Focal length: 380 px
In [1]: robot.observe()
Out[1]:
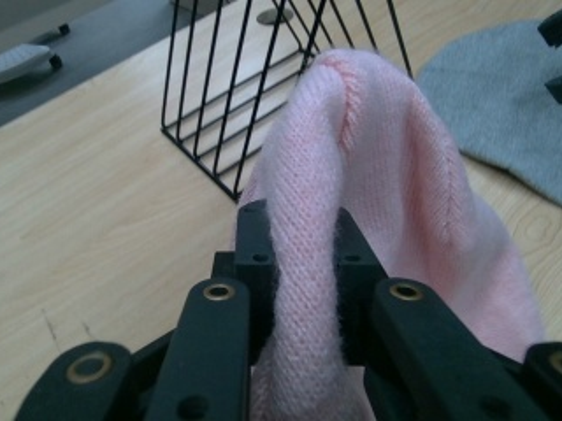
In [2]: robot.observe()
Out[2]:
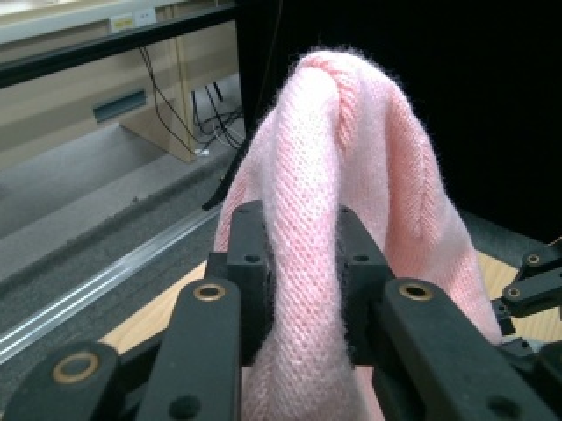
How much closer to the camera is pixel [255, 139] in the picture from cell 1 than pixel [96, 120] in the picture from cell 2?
924mm.
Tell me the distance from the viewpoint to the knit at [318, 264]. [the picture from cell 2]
About 84mm.
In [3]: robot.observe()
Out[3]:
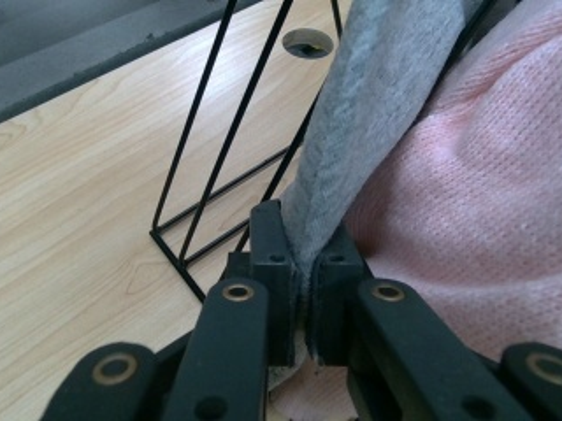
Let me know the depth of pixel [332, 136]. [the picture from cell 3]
About 79mm.
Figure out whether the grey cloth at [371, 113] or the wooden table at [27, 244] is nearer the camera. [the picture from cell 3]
The grey cloth.
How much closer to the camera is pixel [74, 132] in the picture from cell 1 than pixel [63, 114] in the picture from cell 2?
793mm.
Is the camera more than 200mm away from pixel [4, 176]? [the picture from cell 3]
Yes.
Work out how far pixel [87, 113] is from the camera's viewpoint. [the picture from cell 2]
About 1245mm.
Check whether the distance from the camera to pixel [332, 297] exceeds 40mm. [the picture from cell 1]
Yes.
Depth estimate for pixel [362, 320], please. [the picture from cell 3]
About 70mm.
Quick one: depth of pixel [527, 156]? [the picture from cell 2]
About 1126mm.
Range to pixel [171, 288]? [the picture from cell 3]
About 223mm.
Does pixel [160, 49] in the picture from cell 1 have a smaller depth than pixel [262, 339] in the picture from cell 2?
No.
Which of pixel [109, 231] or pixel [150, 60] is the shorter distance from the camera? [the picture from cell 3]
Pixel [109, 231].
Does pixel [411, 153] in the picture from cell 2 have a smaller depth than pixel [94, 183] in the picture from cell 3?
Yes.
